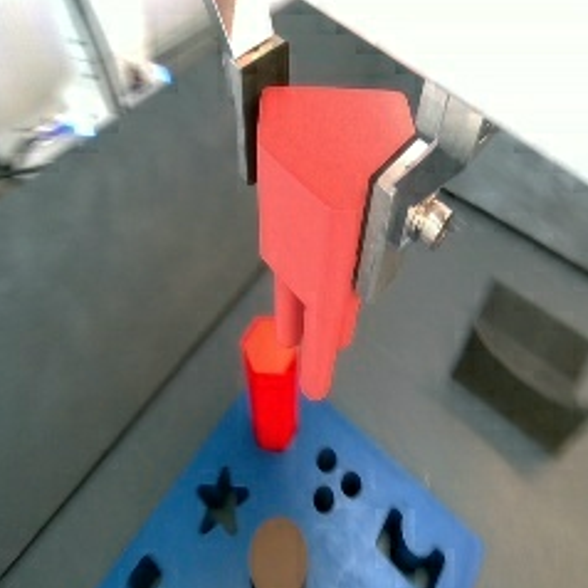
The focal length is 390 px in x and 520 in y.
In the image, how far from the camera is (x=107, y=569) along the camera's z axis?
0.35 meters

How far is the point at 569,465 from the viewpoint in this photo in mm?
400

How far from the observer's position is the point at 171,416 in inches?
16.71

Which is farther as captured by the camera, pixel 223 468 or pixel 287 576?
pixel 223 468

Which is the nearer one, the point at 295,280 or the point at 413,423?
the point at 295,280

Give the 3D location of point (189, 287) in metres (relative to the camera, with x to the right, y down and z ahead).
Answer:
(-0.125, -0.006, 0.460)

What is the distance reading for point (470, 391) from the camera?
1.445 ft

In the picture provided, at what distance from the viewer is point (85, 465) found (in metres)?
0.39

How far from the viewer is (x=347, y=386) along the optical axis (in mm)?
444

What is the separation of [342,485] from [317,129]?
0.28 m

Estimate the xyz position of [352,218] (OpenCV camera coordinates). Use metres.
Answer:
(0.018, -0.017, 0.118)

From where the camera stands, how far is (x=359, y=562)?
31.0cm

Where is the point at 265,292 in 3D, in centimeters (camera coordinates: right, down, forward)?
(-3.8, -0.1, 51.1)

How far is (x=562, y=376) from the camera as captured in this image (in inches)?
17.44

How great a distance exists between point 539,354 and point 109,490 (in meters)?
0.49

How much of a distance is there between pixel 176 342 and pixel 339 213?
371 millimetres

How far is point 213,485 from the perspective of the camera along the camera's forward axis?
0.34m

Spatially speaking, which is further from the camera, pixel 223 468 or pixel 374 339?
pixel 374 339

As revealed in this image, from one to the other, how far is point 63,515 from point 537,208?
2.120 ft

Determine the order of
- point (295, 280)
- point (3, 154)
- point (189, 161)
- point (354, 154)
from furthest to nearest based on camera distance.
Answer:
point (3, 154) → point (189, 161) → point (295, 280) → point (354, 154)

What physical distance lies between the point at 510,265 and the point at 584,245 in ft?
0.31

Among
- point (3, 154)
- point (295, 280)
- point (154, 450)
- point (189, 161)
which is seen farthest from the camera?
point (3, 154)

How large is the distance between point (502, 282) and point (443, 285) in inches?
3.20
